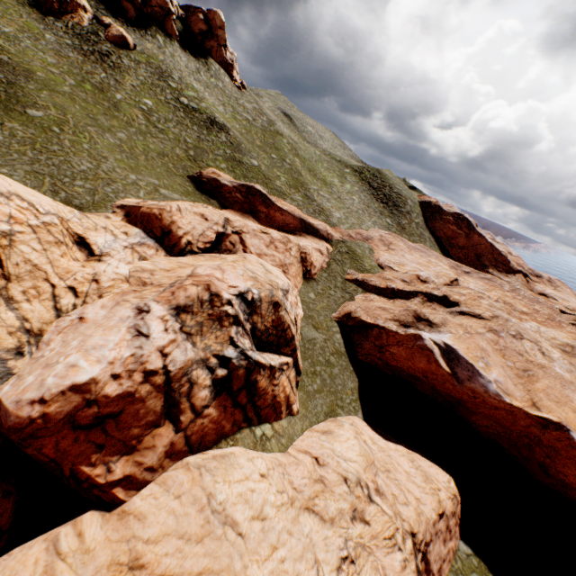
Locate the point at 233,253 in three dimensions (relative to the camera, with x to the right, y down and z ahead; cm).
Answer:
(-477, -304, 2525)

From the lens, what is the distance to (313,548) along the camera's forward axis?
40.7 feet

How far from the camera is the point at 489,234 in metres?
77.8

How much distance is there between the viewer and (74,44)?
3506cm

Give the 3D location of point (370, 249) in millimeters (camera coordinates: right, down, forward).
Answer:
(11500, -5342, 40219)

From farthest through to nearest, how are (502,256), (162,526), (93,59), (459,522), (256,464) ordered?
(502,256), (93,59), (459,522), (256,464), (162,526)

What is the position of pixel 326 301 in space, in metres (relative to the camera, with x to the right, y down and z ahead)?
(3.89, 1.42, 29.28)

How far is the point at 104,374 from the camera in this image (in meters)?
11.3

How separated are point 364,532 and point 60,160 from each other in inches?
1256

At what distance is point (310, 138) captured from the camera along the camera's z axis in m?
74.4

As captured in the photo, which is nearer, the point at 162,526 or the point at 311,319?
the point at 162,526

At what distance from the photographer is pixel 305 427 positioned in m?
19.2

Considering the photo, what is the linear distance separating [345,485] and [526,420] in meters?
16.6

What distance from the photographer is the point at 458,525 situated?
18.8 metres

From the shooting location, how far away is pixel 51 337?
13922 millimetres

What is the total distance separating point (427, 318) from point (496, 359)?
23.2 feet

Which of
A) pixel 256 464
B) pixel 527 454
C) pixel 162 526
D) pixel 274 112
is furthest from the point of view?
pixel 274 112

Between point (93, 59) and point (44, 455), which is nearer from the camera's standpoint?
point (44, 455)

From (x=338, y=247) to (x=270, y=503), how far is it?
28.4m

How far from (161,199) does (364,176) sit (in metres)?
45.3

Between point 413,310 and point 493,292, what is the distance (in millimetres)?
27647

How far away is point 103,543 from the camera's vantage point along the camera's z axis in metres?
10.5
